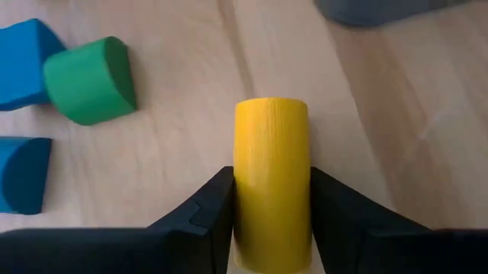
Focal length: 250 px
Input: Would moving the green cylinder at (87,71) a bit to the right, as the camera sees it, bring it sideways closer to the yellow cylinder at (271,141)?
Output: yes
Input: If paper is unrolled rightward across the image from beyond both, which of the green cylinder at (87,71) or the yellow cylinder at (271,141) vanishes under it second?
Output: the yellow cylinder
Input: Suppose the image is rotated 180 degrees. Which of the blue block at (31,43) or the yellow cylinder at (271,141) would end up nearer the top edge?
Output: the yellow cylinder
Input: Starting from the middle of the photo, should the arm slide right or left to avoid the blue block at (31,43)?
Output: right
